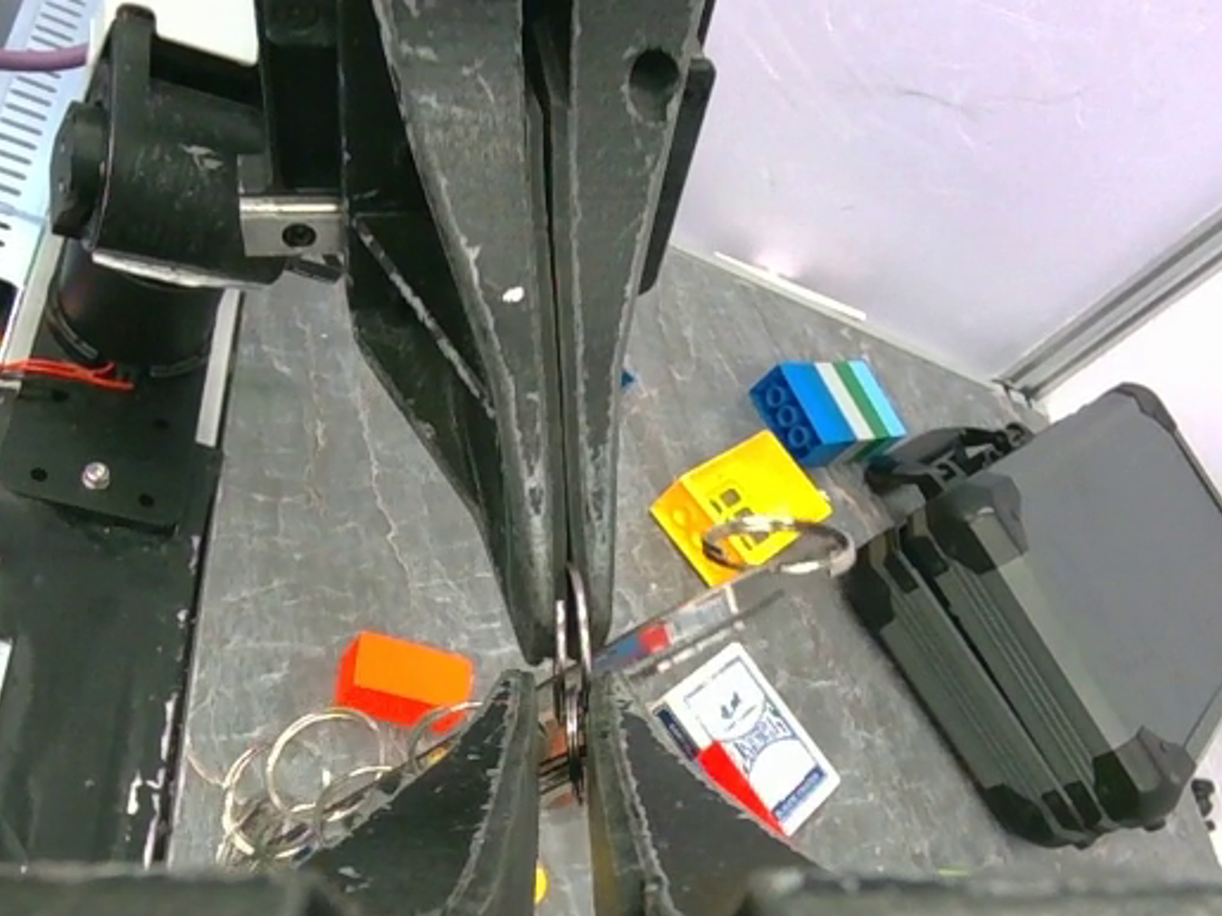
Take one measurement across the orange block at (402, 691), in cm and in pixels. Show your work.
Actual size ~ 3.3 cm
Edge pixels: (395, 721), (415, 643)
Size in pixels = sqrt((415 - 395)**2 + (721 - 643)**2) = 81 px
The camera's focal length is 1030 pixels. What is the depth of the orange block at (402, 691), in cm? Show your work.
Depth = focal length * actual size / size in pixels = 1030 * 3.3 / 81 = 42.0 cm
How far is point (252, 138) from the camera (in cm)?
35.2
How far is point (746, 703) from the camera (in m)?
0.52
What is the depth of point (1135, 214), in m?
0.82
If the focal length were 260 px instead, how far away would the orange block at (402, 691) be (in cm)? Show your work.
Depth = focal length * actual size / size in pixels = 260 * 3.3 / 81 = 10.6 cm
